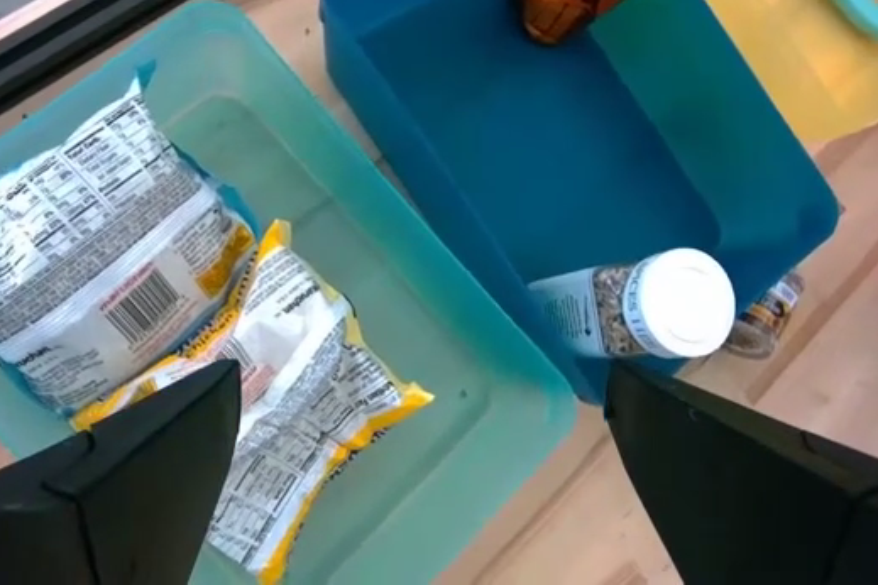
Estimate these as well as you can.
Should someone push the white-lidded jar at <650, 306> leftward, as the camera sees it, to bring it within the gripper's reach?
yes
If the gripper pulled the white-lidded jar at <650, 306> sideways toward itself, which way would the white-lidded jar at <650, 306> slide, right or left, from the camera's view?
left
